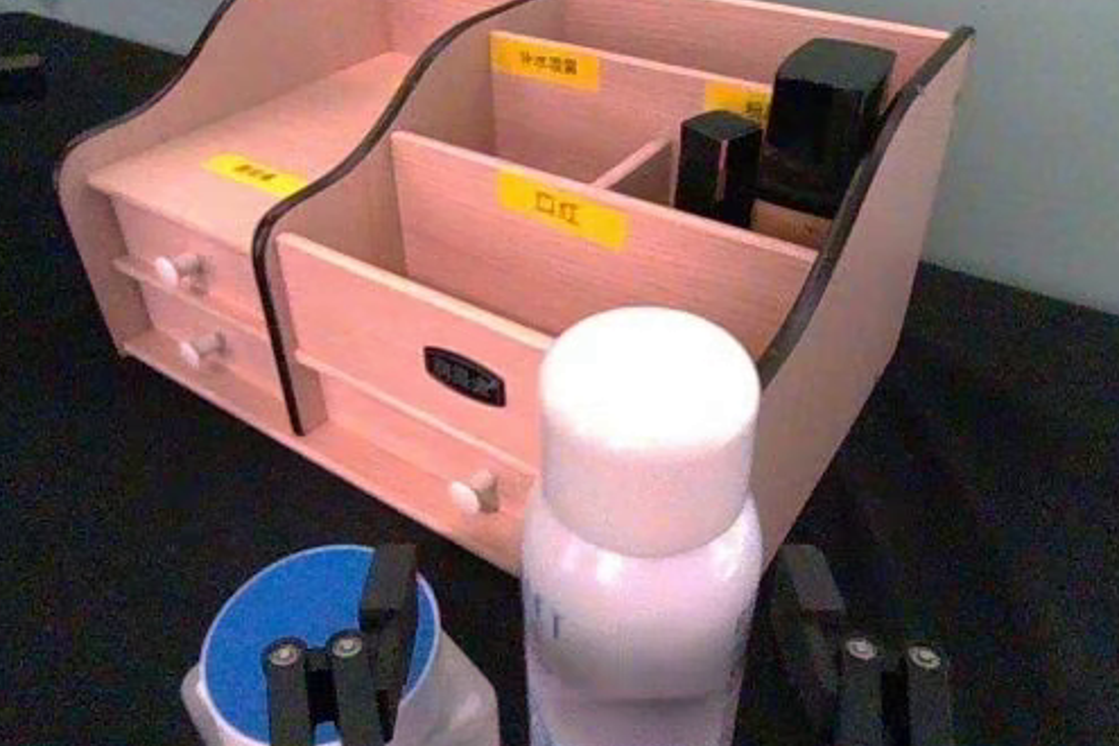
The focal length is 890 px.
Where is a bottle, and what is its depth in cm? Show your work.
Location: (643, 534)
Edge pixels: (525, 527), (760, 539)
Size in pixels = √((760 − 525)² + (539 − 527)²) = 235 px
Actual size ≈ 4.0 cm
Depth = focal length × actual size / size in pixels = 890 × 4.0 / 235 = 15.1 cm
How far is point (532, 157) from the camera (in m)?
0.368
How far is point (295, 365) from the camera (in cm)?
31.3
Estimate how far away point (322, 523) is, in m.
0.309
